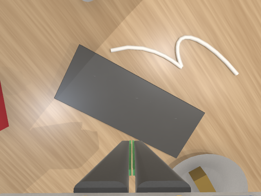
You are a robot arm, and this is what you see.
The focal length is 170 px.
Input: Say which is more distant from the camera: the box at column 128, row 102 or the plate at column 216, row 171.
Output: the plate
Input: What's the distance from my viewpoint to the block at column 201, row 180?
Output: 12.0in
Input: I want to know how far the spot at pixel column 206, row 181 is from the camera.
Output: 12.0in
Input: Estimate how far from the lens the spot at pixel column 169, row 141 is.
Output: 11.6in
Input: depth of the spot at pixel column 137, row 107
Output: 11.0in
Input: How far does the camera sit from the spot at pixel column 22, row 88?
Output: 11.5in
